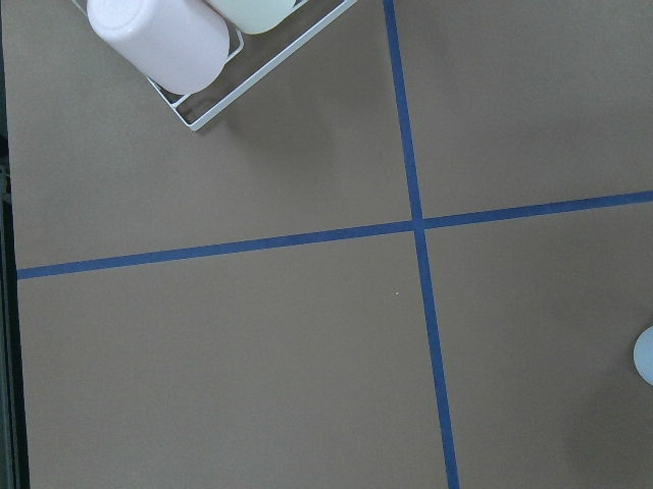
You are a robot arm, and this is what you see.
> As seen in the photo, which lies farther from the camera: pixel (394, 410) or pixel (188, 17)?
pixel (394, 410)
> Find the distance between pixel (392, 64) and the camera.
18.1 inches
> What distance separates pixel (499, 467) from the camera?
16.8 inches
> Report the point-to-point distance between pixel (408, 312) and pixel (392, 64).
9.4 inches
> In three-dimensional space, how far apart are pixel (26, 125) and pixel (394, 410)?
18.2 inches
